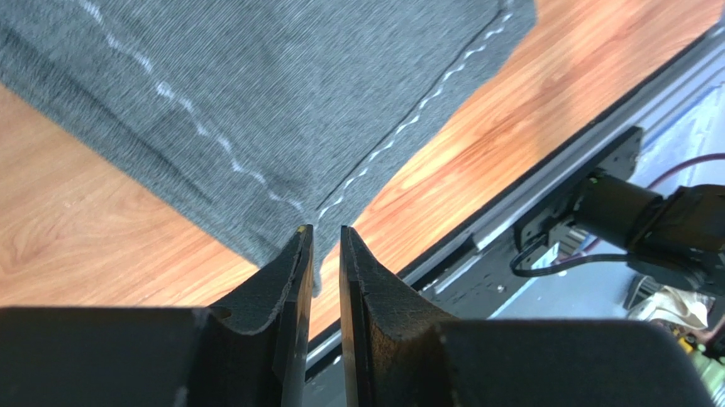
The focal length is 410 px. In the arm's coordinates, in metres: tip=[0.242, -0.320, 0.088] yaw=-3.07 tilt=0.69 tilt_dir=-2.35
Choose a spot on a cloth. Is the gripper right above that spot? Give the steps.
Cloth: at (256, 76)
Where the gripper would land: (245, 164)
Error right in the picture ≈ 0.008 m
Error up in the picture ≈ 0.045 m
Picture right, in the arm's axes = (cos(yaw), sin(yaw)) = (cos(-3.07), sin(-3.07)) = (-0.997, -0.072)
Picture up, in the arm's axes = (-sin(yaw), cos(yaw)) = (0.072, -0.997)
Move = error right × picture right + error up × picture up = 0.008 × (-0.997, -0.072) + 0.045 × (0.072, -0.997) = (-0.005, -0.045) m
New position = tip + move = (0.242, -0.320) + (-0.005, -0.045) = (0.237, -0.365) m
Length of the move = √((-0.005)² + (-0.045)²) = 0.045 m
Lined up (within 0.02 m)? 0.045 ≥ 0.02, so no
